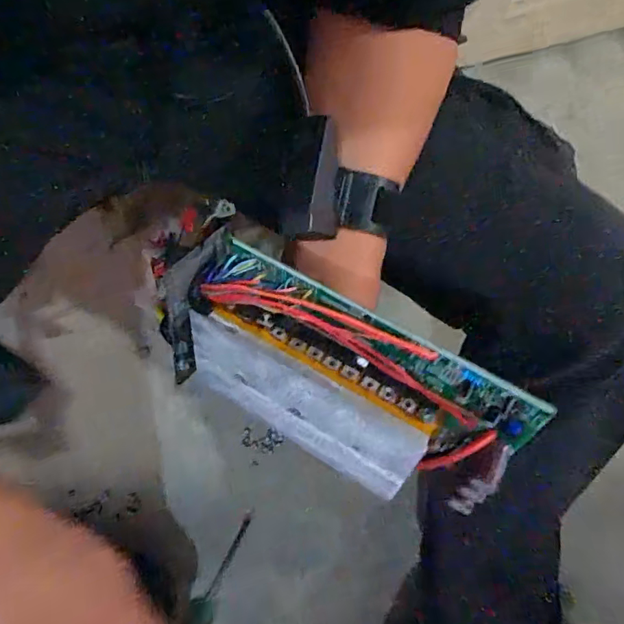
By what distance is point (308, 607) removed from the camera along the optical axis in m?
0.605

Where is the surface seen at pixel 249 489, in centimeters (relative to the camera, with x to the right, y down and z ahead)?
(-7.8, 22.2, 62.5)

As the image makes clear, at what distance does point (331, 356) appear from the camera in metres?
0.295

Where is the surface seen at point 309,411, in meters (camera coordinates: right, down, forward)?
(-0.001, 0.057, 0.288)

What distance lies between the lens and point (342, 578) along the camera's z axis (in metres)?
0.617

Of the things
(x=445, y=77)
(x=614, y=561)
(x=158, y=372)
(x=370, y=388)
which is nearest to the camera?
(x=370, y=388)

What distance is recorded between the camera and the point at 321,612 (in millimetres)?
604

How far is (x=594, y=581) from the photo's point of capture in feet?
2.412

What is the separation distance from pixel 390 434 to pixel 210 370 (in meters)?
0.122

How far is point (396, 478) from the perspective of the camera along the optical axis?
283mm

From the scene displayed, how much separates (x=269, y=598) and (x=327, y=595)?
7.1 centimetres

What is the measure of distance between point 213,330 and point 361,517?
0.442 m

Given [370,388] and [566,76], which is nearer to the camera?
[370,388]

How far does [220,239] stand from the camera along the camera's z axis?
0.308m

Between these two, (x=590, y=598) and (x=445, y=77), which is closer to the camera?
(x=445, y=77)

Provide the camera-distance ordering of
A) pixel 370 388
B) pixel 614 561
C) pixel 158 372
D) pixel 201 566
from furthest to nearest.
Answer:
pixel 614 561
pixel 158 372
pixel 201 566
pixel 370 388

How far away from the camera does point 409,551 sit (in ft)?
2.025

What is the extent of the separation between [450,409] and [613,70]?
71.0 centimetres

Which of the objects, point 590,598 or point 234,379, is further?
point 590,598

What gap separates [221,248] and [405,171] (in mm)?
133

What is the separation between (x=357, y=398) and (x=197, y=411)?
41.5 cm

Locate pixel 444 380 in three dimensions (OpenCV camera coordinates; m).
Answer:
(0.073, 0.038, 0.274)

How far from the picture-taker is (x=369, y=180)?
312mm
